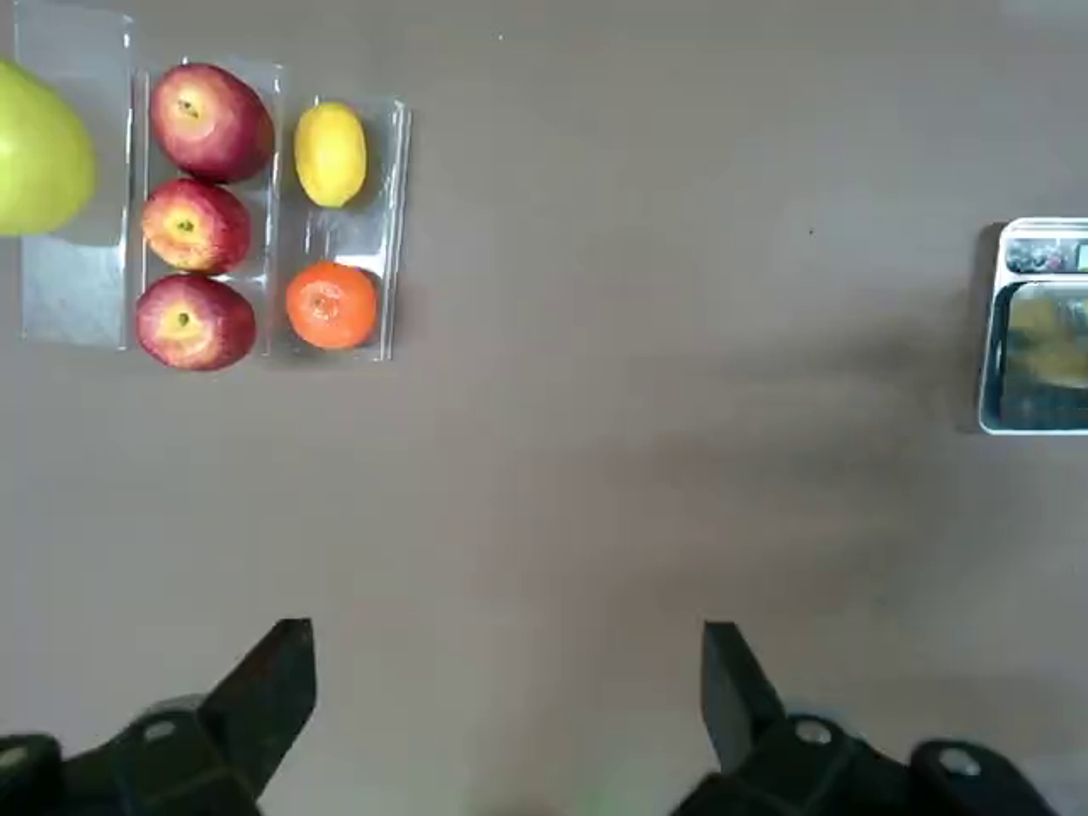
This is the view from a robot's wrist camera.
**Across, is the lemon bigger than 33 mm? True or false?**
true

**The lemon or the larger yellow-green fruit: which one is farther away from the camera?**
the lemon

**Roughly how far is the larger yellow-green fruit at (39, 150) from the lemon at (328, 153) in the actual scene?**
192 mm

